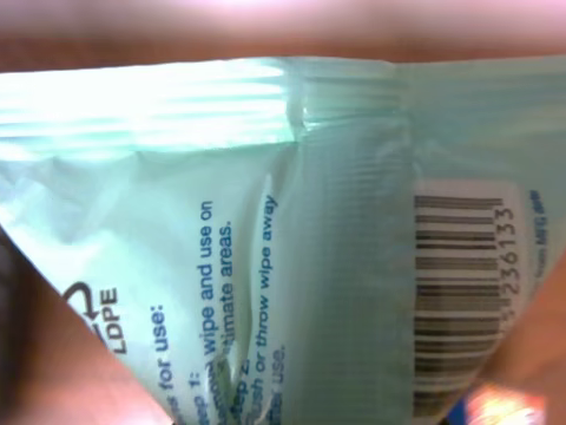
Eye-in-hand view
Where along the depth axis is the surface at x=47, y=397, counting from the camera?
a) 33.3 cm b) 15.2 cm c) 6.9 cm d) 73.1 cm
a
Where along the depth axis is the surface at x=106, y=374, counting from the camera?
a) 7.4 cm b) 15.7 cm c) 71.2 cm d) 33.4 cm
d
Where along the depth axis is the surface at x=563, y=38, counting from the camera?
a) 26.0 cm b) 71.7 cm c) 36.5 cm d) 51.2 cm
c
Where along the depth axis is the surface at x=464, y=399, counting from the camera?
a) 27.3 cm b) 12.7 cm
a
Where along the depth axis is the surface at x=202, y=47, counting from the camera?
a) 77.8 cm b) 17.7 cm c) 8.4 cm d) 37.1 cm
d
